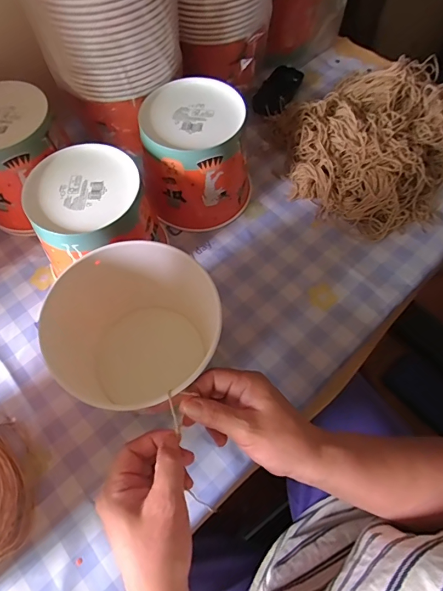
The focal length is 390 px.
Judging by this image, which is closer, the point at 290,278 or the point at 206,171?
the point at 206,171

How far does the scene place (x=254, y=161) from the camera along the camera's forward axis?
24.21 inches

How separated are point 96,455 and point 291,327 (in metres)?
0.269

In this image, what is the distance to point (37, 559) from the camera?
1.255ft

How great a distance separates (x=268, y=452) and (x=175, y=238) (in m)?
0.330

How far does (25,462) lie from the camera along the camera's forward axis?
1.374 feet

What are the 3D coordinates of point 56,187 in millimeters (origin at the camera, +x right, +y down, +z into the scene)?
(-189, -123, 433)

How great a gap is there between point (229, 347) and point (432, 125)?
1.440 ft

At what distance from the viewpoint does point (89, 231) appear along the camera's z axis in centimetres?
40.2

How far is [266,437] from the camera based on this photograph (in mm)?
318

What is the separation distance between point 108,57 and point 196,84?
0.117 m

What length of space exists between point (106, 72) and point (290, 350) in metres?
0.403

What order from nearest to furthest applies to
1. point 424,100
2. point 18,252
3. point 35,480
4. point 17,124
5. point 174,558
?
point 174,558 < point 35,480 < point 17,124 < point 18,252 < point 424,100

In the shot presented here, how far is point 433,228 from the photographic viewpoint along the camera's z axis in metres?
0.563

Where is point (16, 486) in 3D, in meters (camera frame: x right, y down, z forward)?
(-0.216, 0.199, 0.404)

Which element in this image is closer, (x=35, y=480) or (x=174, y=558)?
(x=174, y=558)

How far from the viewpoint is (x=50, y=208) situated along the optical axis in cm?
41.8

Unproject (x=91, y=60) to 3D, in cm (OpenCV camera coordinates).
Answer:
(-15.2, -27.5, 44.0)

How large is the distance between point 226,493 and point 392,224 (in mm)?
394

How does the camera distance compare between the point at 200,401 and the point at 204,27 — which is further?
the point at 204,27

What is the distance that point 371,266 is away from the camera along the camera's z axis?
53.4 centimetres

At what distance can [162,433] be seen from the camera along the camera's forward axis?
0.326 metres

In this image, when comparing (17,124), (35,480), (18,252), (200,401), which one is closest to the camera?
(200,401)
